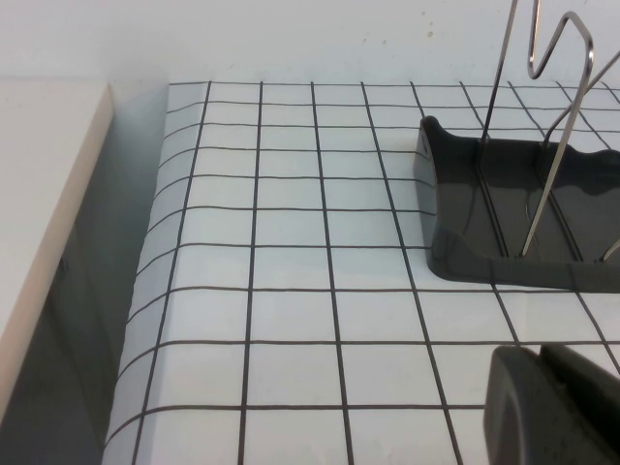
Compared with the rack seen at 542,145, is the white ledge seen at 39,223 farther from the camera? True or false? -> False.
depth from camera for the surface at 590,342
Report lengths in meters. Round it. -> About 0.34 meters from the camera.
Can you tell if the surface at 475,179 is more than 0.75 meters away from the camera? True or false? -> False.
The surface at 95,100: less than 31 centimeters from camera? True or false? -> False.
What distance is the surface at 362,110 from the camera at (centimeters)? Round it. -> About 55 centimeters.
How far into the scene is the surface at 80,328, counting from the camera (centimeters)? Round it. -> Close to 70 centimeters.
